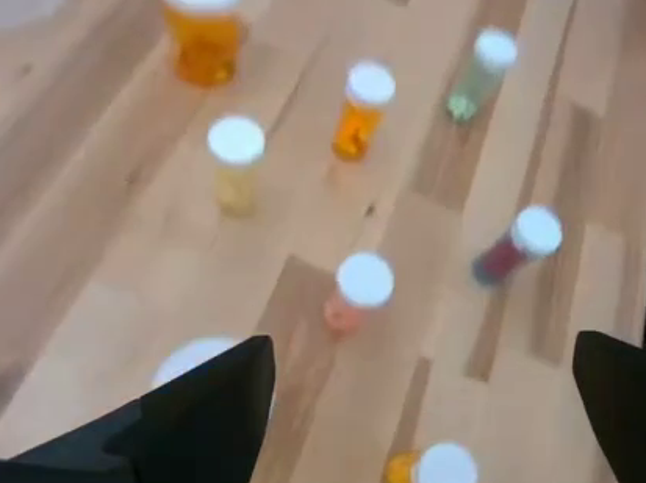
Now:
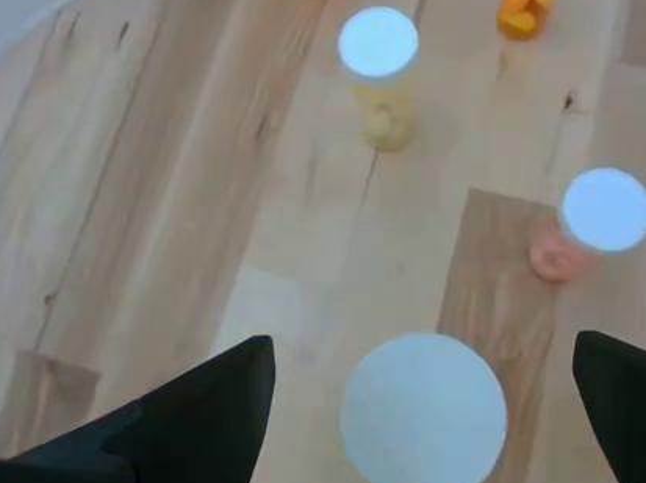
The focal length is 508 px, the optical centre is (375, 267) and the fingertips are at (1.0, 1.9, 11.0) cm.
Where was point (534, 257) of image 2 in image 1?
[326, 312]
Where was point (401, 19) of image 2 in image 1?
[256, 130]
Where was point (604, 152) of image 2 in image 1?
[389, 249]
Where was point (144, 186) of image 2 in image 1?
[13, 200]
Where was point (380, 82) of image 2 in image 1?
[233, 168]
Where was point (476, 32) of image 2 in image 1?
[315, 147]
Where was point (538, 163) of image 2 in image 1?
[342, 247]
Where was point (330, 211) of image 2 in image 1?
[178, 252]
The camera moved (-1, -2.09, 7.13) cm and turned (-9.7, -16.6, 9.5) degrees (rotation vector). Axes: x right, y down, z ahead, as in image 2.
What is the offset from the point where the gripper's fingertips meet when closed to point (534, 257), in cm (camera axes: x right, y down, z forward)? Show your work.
Same point in image 1: (326, 312)
Lens distortion: small
With the camera's turn undone = (326, 312) rotated by (9.7, 16.6, -9.5) degrees = (475, 221)
Disparity in x = 475 - 534 = -59 px
Pixels from centre = 475 - 375 = 100 px
Depth = (focal length * move right - pixels from centre * move ahead) / disparity = (508 * (-1) - 100 * 7.13) / (-59) = (-508 - 713) / (-59) = -1221 / (-59) = 20.7 cm
Right of the camera = (x - centre x) * depth / focal length = (534 - 375) * 20.7 / 508 = 6.5 cm
Down from the camera = (y - centre y) * depth / focal length = (257 - 267) * 20.7 / 508 = -0.4 cm
From the fingertips = (right, down, depth) - fingertips = (6.5, -0.4, 20.7) - (1.0, 1.9, 11.0) = (5.5, -2.3, 9.7) cm
If I closed now, would that point be between the fingertips? no
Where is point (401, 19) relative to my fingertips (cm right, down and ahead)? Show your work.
Same point in image 1: (256, 130)
Lens distortion: small
With the camera's turn undone = (256, 130) rotated by (9.7, 16.6, -9.5) degrees = (374, 49)
Disparity in y = 49 - 19 = 30 px
Pixels from centre = 49 - 267 = -218 px
Depth = (focal length * move down - pixels from centre * move ahead) / disparity = (508 * (-2.09) - (-218) * 7.13) / 30 = (-1061.72 - (-1554.34)) / 30 = 492.62 / 30 = 16.4 cm
Right of the camera = (x - centre x) * depth / focal length = (401 - 375) * 16.4 / 508 = 0.8 cm
Down from the camera = (y - centre y) * depth / focal length = (19 - 267) * 16.4 / 508 = -8.0 cm
From the fingertips = (right, down, depth) - fingertips = (0.8, -8.0, 16.4) - (1.0, 1.9, 11.0) = (-0.2, -9.9, 5.4) cm
If I closed now, would that point be between the fingertips? no
